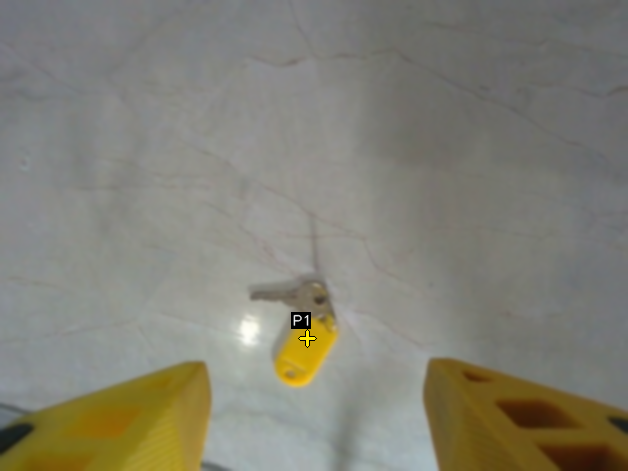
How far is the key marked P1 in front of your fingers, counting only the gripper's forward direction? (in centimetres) 9.1 centimeters
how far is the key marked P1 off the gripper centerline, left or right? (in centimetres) left by 0.3 centimeters
